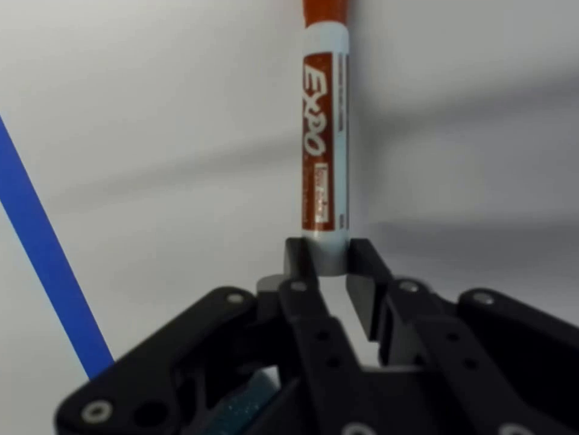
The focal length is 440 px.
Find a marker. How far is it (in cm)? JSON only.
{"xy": [327, 38], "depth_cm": 16.3}
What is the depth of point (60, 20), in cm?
19.1
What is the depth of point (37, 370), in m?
0.292
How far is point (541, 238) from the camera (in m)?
0.194
